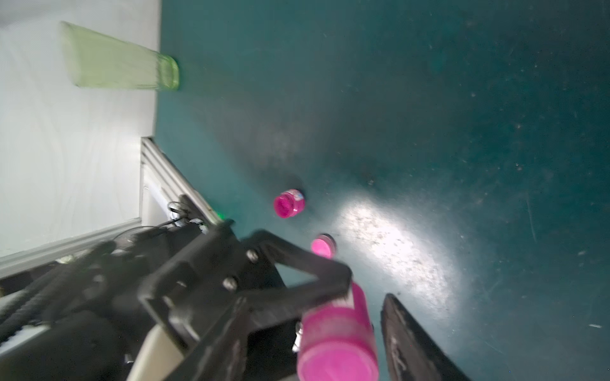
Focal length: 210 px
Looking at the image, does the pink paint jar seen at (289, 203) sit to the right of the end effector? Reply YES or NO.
NO
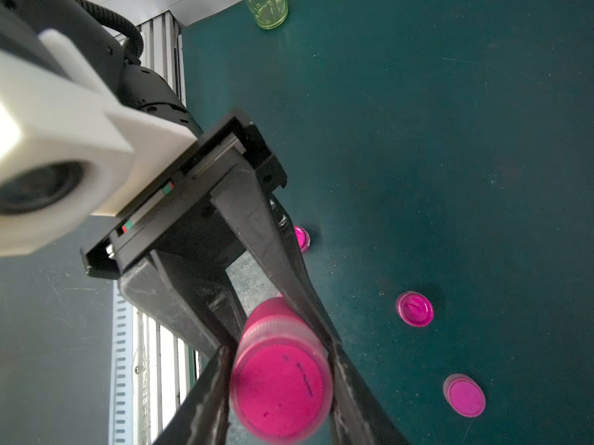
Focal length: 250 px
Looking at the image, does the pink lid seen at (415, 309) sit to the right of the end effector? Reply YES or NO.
YES
